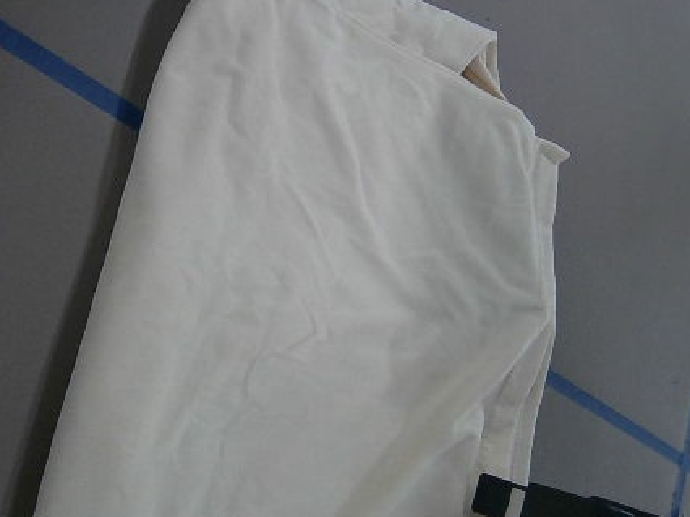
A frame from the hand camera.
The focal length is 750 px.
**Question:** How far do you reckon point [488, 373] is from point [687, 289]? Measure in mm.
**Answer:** Roughly 252 millimetres

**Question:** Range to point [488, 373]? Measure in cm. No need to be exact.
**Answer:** Roughly 45 centimetres

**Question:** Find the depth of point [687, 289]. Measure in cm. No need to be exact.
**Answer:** Roughly 62 centimetres

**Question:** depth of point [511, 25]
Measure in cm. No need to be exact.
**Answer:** Roughly 50 centimetres

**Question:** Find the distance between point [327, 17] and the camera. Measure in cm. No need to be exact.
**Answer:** Roughly 38 centimetres

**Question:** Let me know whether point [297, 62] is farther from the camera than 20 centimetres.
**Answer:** Yes

